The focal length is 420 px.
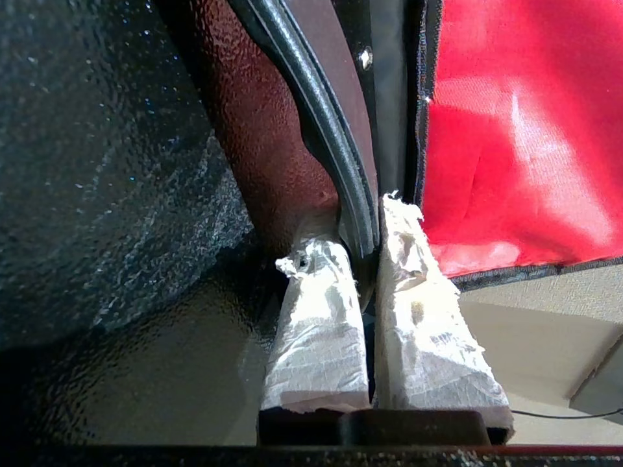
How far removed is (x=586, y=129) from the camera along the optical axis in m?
0.196

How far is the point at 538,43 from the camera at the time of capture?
0.552 feet

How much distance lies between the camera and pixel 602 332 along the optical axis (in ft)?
1.255

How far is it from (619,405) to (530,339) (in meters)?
0.146

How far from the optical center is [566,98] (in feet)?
0.612

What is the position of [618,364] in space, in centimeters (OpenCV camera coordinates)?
(30.1, 12.8, 39.7)

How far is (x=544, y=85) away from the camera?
0.182 m

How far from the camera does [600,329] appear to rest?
1.248 feet

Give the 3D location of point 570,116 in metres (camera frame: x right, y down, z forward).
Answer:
(0.122, -0.055, 0.192)

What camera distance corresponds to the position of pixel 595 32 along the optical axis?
0.542ft

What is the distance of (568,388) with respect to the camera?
1.558 ft

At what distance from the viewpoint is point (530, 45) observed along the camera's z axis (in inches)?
6.65

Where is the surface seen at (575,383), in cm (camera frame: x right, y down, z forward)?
(29.9, 17.0, 46.2)
